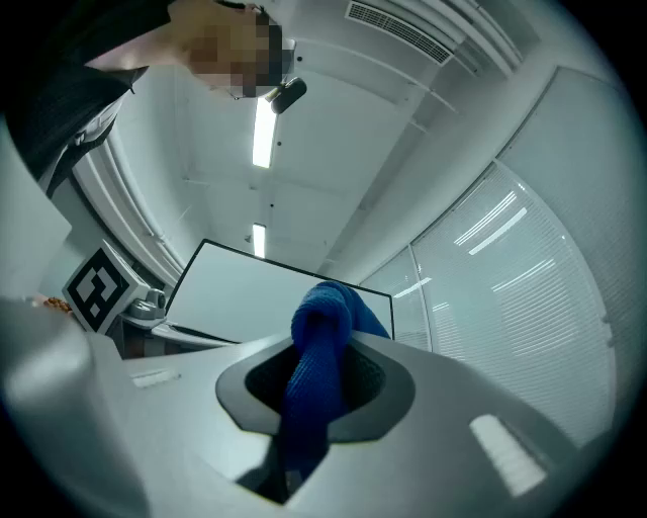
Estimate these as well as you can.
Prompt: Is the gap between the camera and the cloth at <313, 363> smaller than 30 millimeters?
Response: no

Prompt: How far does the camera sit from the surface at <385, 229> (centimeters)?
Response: 202.8 centimeters

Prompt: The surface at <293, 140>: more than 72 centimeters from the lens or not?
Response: yes

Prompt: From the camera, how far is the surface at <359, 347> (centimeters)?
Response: 7.7 centimeters

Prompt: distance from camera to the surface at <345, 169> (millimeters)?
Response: 1702 millimeters

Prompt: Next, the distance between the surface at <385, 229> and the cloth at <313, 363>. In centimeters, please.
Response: 219.8 centimeters

